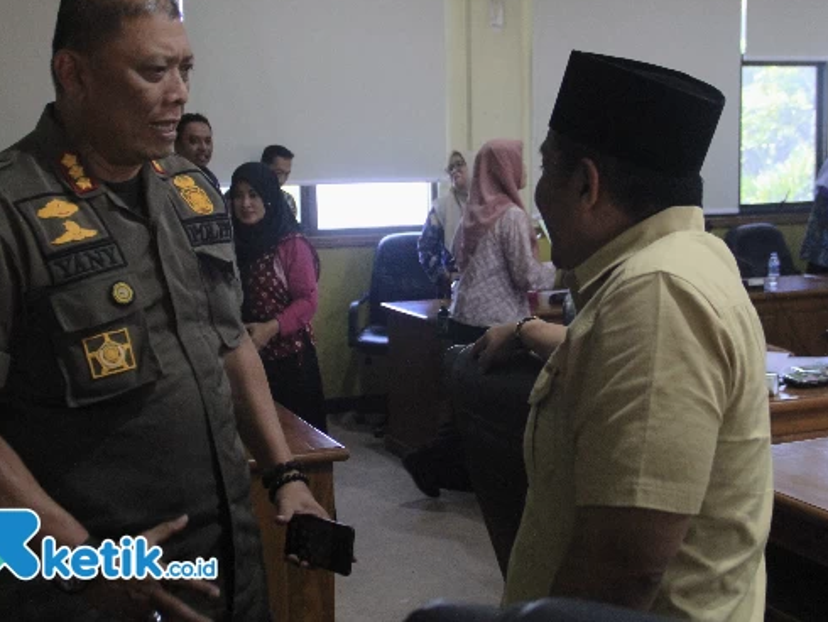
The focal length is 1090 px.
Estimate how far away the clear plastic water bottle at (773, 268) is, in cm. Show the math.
Edges: (775, 251), (771, 290)
True span ~ 21.8 cm
Span in pixels = sqrt((775 - 771)**2 + (290 - 251)**2) = 39 px
Depth = focal length * true span / span in pixels = 1090 * 21.8 / 39 = 609.3 cm
